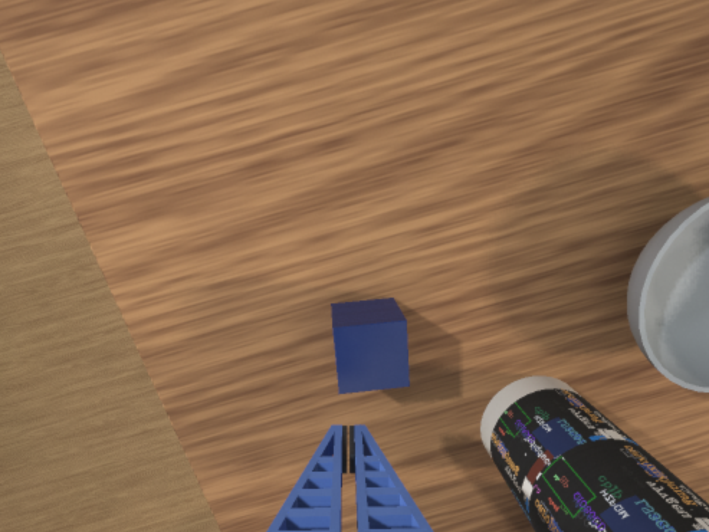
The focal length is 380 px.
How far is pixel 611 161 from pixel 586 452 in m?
0.154

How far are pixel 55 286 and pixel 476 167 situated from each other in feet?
3.932

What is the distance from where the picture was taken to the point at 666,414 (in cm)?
25.5

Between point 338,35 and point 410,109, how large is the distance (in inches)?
1.99

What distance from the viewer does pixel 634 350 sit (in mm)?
242

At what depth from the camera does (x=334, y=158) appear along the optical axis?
7.86 inches

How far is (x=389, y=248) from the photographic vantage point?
0.213 meters

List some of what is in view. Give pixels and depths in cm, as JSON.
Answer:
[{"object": "bowl", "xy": [680, 298], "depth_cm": 23.1}, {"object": "cube", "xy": [370, 345], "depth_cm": 18.6}]

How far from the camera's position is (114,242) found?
20.0cm

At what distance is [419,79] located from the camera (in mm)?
194

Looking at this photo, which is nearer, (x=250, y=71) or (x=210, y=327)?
(x=250, y=71)

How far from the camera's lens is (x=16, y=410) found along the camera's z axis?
42.70 inches

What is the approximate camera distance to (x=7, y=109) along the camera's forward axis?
0.908 m

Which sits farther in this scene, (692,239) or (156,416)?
(156,416)

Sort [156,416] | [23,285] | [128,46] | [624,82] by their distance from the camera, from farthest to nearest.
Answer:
1. [156,416]
2. [23,285]
3. [624,82]
4. [128,46]

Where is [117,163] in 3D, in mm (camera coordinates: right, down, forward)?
(-121, -53, 191)

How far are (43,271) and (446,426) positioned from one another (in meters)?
1.175

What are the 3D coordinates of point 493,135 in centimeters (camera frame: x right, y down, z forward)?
(7.5, -7.0, 20.4)
